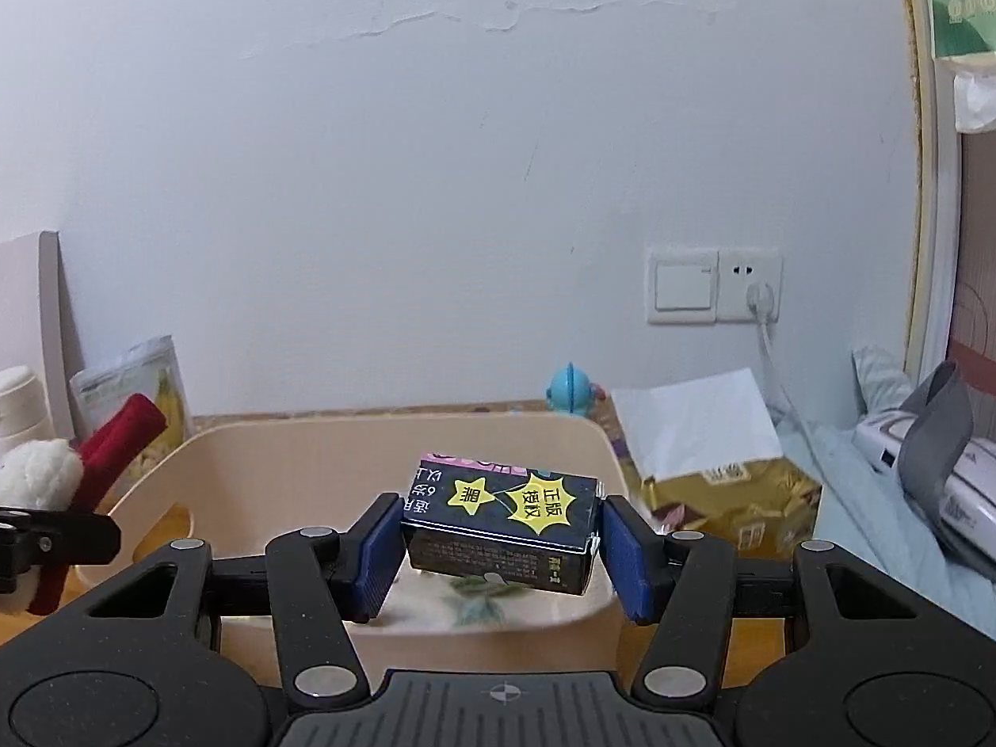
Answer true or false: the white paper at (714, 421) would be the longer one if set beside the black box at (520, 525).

true

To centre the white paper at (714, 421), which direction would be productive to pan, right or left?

right

